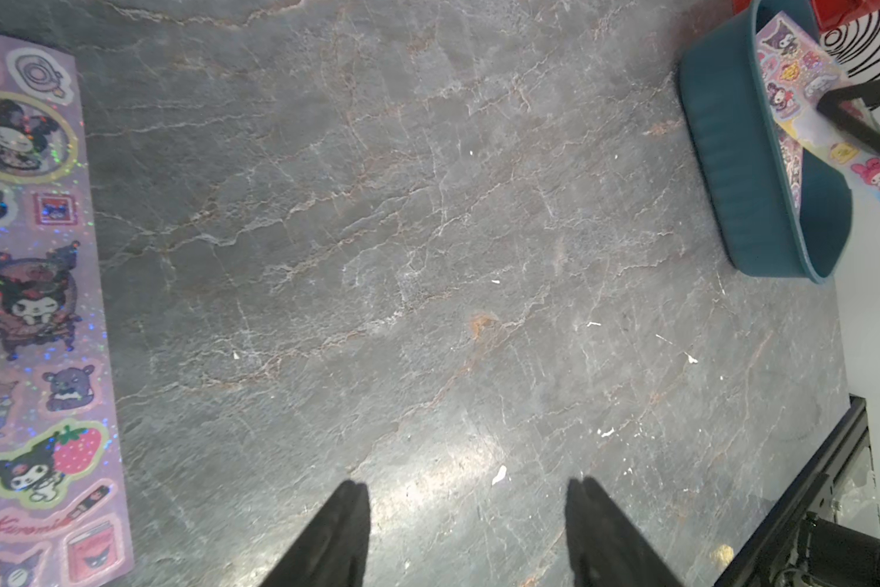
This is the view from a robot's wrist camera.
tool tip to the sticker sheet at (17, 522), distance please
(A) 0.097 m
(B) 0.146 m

(B)

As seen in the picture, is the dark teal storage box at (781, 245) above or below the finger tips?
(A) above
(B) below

(A)

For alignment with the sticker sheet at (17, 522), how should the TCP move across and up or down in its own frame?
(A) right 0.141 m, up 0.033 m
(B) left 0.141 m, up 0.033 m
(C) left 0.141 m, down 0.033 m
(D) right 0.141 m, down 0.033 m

(C)

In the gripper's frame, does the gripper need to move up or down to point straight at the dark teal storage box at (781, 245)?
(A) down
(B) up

(A)

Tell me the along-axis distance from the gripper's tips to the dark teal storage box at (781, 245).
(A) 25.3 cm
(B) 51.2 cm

(A)

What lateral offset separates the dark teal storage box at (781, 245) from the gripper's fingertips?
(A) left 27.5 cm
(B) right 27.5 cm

(B)

